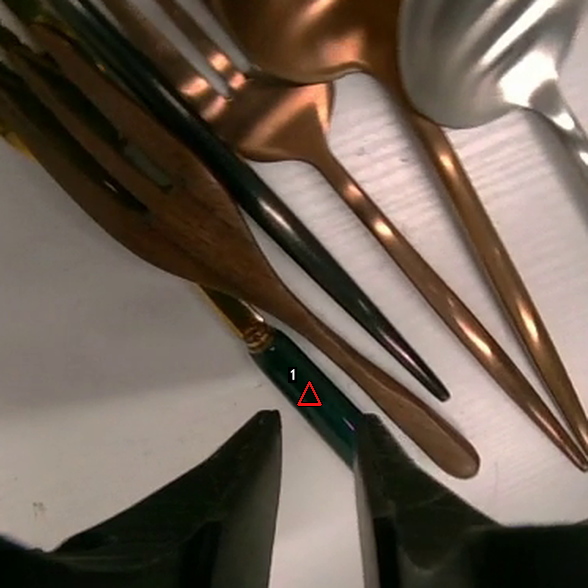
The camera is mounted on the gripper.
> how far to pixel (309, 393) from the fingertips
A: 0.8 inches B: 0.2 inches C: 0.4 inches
A
